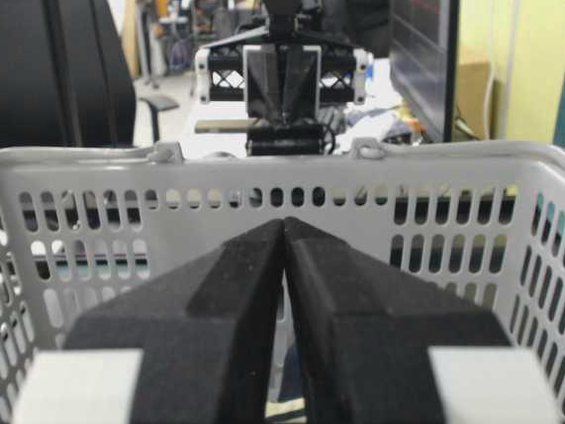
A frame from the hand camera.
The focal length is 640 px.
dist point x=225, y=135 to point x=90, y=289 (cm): 78.0
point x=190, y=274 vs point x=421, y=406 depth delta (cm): 3.2
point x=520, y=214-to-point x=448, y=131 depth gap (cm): 58.4
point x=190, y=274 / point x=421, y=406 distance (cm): 4.6
